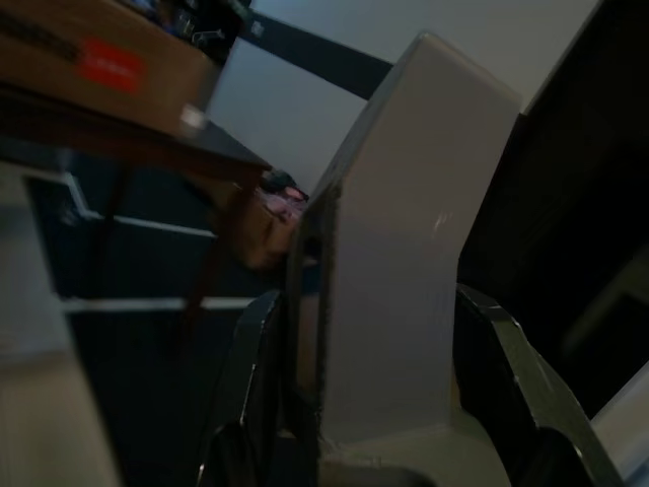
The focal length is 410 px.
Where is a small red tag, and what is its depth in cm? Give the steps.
Pixel: (112, 66)
Endpoints: (104, 85), (117, 47)
Size in pixels = sqrt((117 - 104)^2 + (85 - 47)^2) = 40 px
Actual size ≈ 6.9 cm
Distance = focal length * actual size / size in pixels = 410 * 6.9 / 40 = 70.7 cm
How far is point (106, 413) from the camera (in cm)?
88.0
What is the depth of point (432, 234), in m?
0.08
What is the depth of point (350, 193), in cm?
7.6
